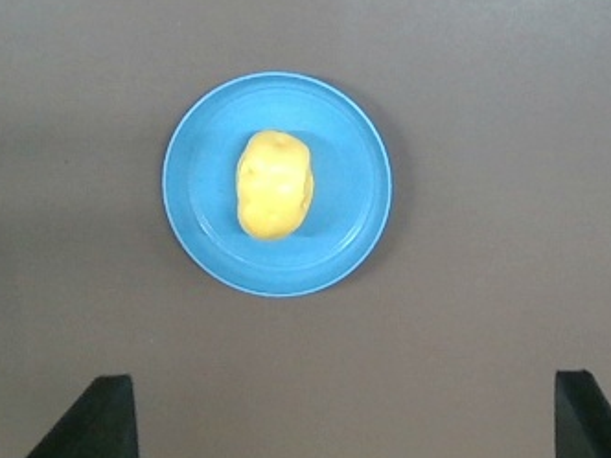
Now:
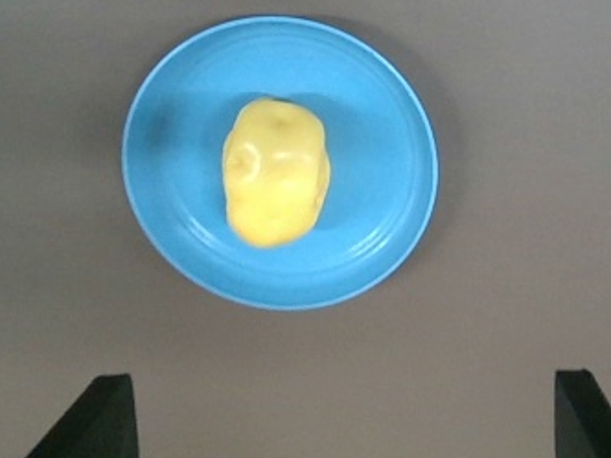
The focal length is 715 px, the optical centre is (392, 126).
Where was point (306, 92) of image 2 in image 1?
[298, 130]
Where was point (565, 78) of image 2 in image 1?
[483, 121]
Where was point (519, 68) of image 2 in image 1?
[450, 114]
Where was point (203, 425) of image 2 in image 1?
[205, 409]
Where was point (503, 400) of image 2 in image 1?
[447, 384]
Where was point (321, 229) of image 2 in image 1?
[304, 234]
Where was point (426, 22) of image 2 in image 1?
[383, 81]
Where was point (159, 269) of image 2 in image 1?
[180, 270]
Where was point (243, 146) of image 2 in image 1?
[252, 159]
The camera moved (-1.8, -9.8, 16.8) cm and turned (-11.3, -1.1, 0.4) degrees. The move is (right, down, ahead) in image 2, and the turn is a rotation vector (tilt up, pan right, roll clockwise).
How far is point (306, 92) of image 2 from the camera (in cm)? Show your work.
In image 1: (298, 130)
Lens distortion: small
With the camera's turn undone = (298, 130) rotated by (11.3, 1.1, -0.4) degrees = (310, -12)
Disparity in y = -12 − 92 = -104 px
Pixels from centre = -12 − 126 = -138 px
Depth = (focal length × move down − pixels from centre × move ahead) / disparity = (715 × (-9.8) − (-138) × 16.8) / (-104) = (-7007 − (-2318.4)) / (-104) = -4688.6 / (-104) = 45.1 cm
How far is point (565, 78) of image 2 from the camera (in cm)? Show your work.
In image 1: (483, 121)
Lens distortion: small
With the camera's turn undone = (483, 121) rotated by (11.3, 1.1, -0.4) degrees = (499, -23)
Disparity in y = -23 − 78 = -101 px
Pixels from centre = -23 − 126 = -149 px
Depth = (focal length × move down − pixels from centre × move ahead) / disparity = (715 × (-9.8) − (-149) × 16.8) / (-101) = (-7007 − (-2503.2)) / (-101) = -4503.8 / (-101) = 44.6 cm
